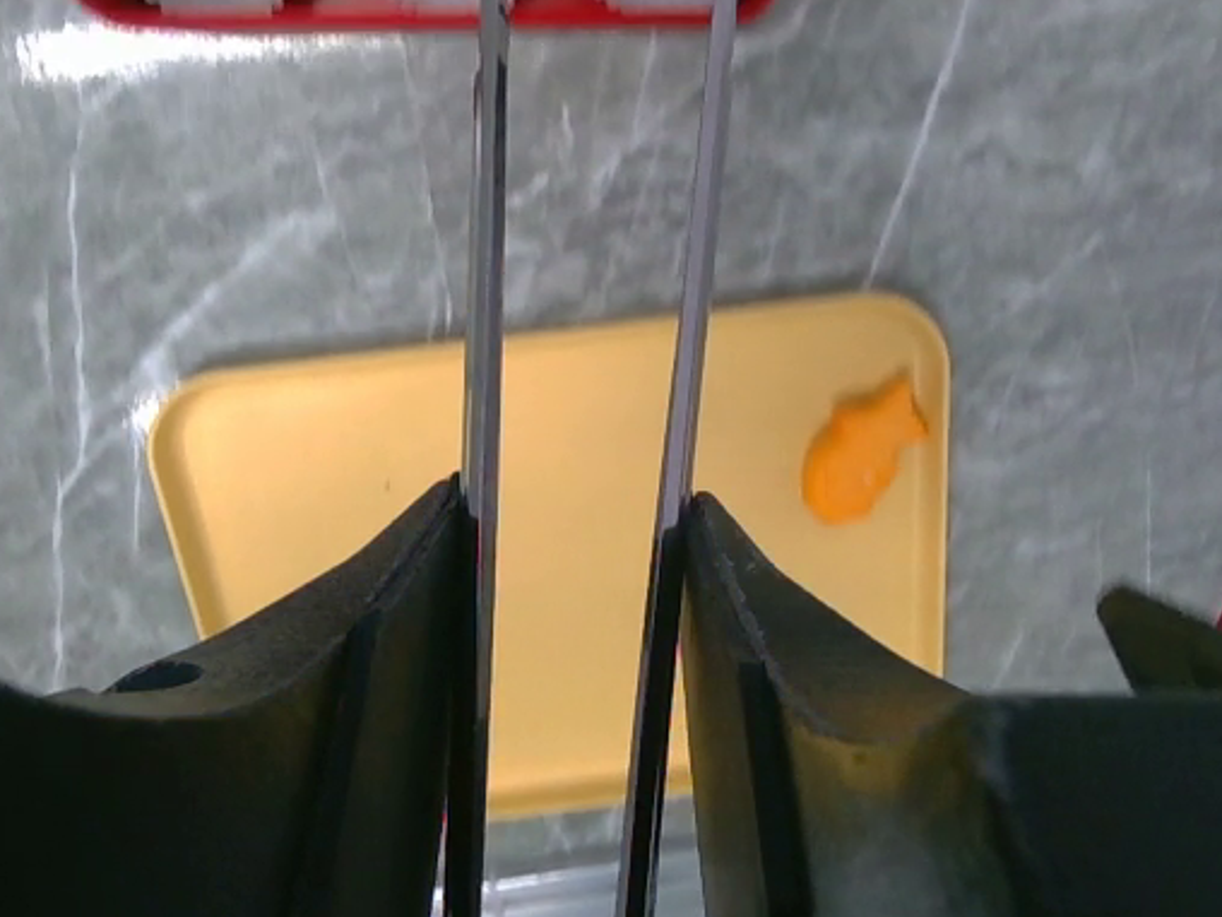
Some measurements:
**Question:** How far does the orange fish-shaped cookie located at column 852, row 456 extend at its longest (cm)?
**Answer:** 6.3

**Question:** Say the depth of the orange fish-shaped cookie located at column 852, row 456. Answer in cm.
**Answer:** 36.7

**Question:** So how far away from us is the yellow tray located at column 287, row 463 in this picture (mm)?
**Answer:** 367

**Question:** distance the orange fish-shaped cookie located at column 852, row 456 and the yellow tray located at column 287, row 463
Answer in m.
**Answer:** 0.220

